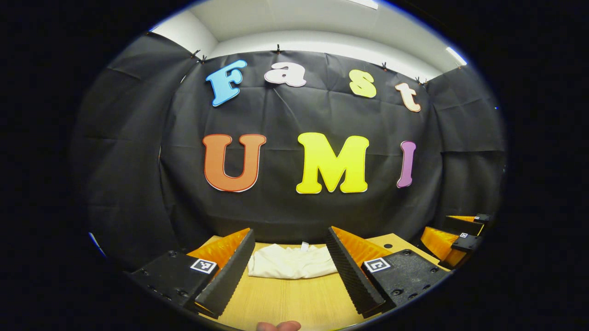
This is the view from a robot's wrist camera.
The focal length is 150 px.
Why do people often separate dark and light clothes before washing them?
Dye from dark clothes can run in the wash and stain the lighter ones.

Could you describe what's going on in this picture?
A round fisheye view shows a gripper with black and orange fingers reaching over a light-coloured table, where a crumpled white cloth lies. Behind it hangs a dark curtain decorated with big colourful letters. A fingertip or two peeks in at the bottom edge.

How far off is the surface at <395, 249> from whoever took this picture? In cm, please.
About 39.2 cm

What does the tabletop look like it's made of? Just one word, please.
Wood

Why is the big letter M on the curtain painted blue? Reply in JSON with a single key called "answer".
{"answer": "The letter M isn't blue; it's bright yellow."}

